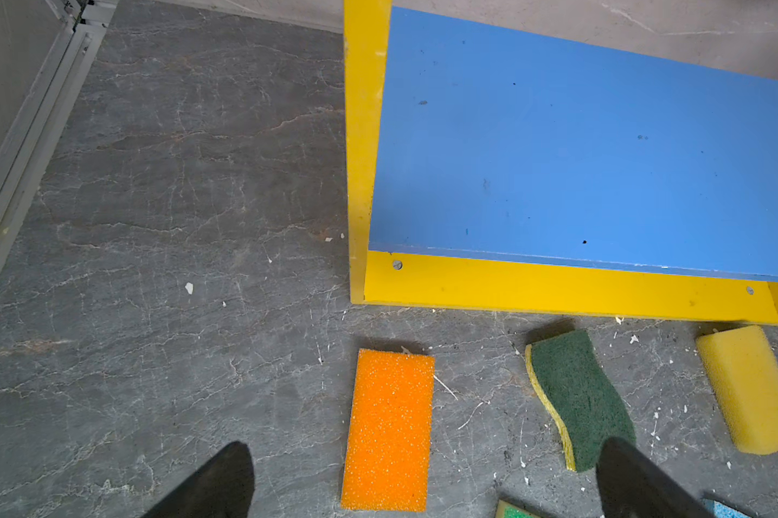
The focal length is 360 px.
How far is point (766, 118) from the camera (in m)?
0.339
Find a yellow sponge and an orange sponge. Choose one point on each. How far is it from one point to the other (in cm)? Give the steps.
Yellow sponge: at (755, 399), depth ≈ 37.0 cm
Orange sponge: at (390, 428), depth ≈ 30.5 cm
Difference across the image ≈ 36.4 cm
Depth difference = 37.0 − 30.5 = 6.5 cm
Straight-line distance = √(difference across the image² + depth difference²) = √(36.4² + 6.5²) = 37.0 cm
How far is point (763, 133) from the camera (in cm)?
33.0
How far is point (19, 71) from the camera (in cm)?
39.5
